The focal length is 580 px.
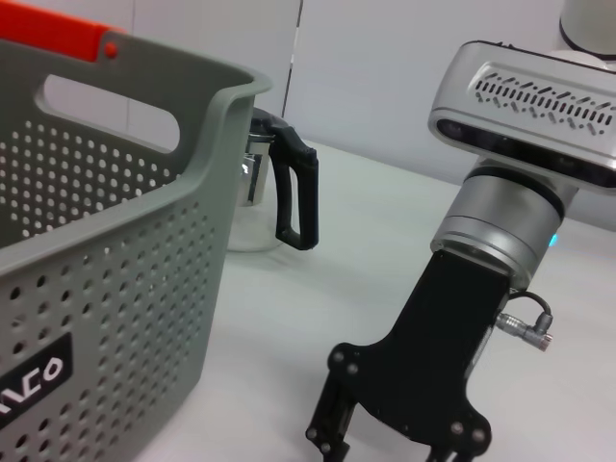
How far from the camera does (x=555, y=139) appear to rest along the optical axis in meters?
0.26

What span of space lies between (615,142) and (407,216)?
46.1 cm

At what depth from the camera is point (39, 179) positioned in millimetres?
405

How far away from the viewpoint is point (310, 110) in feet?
3.01

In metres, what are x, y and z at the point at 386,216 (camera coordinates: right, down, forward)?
(0.100, -0.023, 0.693)

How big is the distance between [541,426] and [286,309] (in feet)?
0.65

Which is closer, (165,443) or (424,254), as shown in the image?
(165,443)

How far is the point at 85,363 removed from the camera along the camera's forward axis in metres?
0.23

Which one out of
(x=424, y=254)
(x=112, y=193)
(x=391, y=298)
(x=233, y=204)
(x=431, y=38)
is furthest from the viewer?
(x=431, y=38)

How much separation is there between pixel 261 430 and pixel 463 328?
0.14 metres

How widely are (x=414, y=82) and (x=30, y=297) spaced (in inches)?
29.49

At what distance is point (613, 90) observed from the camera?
248 millimetres

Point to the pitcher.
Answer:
(274,189)

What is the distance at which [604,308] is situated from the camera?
0.59 m

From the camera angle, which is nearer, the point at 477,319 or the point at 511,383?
the point at 477,319

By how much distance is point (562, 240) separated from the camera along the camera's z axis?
0.73 metres

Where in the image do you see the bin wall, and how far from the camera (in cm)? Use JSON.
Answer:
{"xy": [107, 279], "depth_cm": 22.7}

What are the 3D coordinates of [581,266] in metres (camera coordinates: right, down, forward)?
(0.318, 0.035, 0.672)

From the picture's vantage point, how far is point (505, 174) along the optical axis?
0.30m
